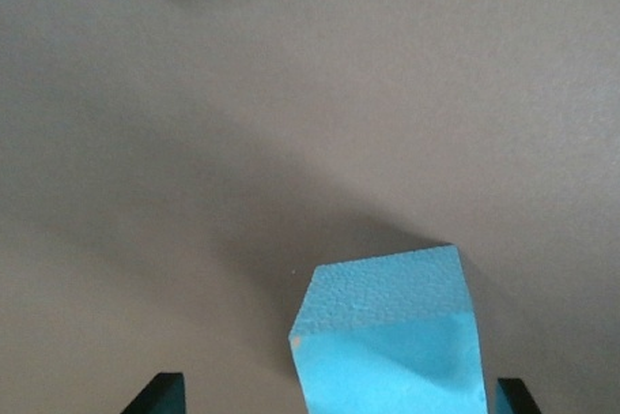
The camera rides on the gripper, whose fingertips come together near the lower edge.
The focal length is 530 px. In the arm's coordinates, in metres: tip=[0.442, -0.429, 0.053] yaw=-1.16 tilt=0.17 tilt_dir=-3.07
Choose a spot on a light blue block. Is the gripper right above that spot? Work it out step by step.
Light blue block: pixel (384, 335)
Spot straight below the gripper: (340, 404)
Offset right in the image ≈ 0.013 m
Offset up in the image ≈ 0.025 m
Image right, in the arm's axes = (cos(yaw), sin(yaw)) = (cos(-1.16), sin(-1.16)) = (0.399, -0.917)
Image up, in the arm's axes = (-sin(yaw), cos(yaw)) = (0.917, 0.399)
Move = offset right * image right + offset up * image up = 0.013 * (0.399, -0.917) + 0.025 * (0.917, 0.399) = (0.028, -0.002) m
Goal = tip + move = (0.442, -0.429) + (0.028, -0.002) = (0.470, -0.431) m
Distance to move = sqrt(0.028^2 + (-0.002)^2) = 0.028 m
Lined up (within 0.02 m)? 0.028 >= 0.02, so no
